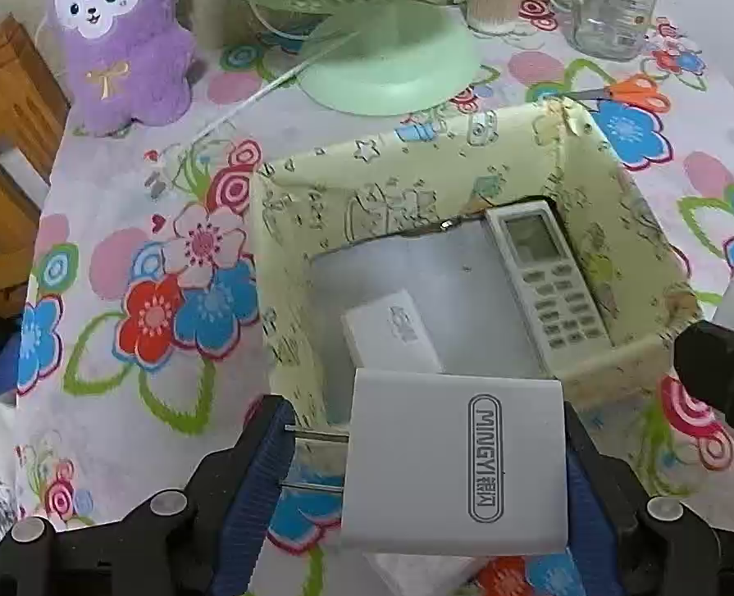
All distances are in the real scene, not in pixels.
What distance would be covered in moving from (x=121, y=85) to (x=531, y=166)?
1.165 feet

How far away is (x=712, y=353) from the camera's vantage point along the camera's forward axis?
3.65 inches

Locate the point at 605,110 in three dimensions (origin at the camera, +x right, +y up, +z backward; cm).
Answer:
(21.2, 16.8, -39.1)

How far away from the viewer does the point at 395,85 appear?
1.321ft

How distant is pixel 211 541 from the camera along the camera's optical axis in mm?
74

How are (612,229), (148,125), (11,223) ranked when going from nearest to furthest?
(612,229), (148,125), (11,223)

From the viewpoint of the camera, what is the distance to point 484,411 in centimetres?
10.0

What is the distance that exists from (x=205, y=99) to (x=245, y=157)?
0.105m

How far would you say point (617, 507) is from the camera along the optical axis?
0.075 m

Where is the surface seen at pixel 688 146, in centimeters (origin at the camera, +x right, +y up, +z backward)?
(28.2, 13.3, -36.5)

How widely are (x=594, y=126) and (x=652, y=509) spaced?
0.241m

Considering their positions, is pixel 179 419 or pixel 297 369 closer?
pixel 297 369

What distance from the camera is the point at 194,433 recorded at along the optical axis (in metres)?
0.301

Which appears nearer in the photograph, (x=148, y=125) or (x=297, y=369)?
(x=297, y=369)

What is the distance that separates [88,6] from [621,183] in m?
0.435

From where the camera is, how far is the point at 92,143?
0.442 meters

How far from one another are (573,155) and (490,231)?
0.081 meters

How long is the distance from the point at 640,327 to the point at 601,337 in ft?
0.108

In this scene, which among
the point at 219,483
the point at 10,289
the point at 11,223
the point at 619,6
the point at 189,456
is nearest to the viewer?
the point at 219,483

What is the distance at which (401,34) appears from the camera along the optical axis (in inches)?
16.66

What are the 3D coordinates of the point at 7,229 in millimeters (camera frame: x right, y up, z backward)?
(-518, 89, -583)

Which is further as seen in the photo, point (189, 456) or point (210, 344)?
point (210, 344)

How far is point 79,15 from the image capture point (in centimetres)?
33.7
